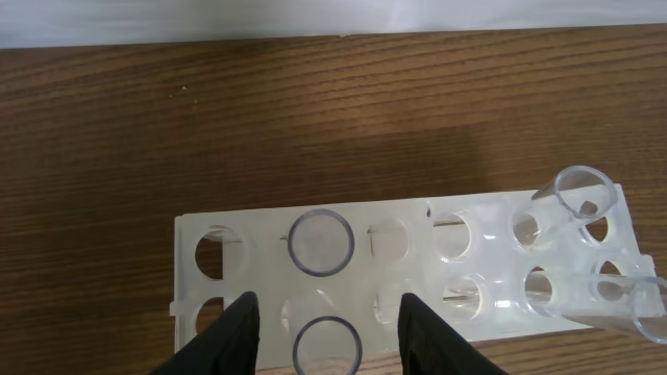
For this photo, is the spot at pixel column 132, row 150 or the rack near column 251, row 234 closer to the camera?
The rack near column 251, row 234 is closer.

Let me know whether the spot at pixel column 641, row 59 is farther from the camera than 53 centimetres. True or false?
false

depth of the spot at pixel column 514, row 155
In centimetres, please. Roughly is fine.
About 24 centimetres.

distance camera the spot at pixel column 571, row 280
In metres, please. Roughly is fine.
Maybe 0.13 metres.

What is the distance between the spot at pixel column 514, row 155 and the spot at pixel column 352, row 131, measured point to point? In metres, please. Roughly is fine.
Approximately 0.12 metres.

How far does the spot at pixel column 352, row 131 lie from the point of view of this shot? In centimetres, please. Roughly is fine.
It's about 23 centimetres away.

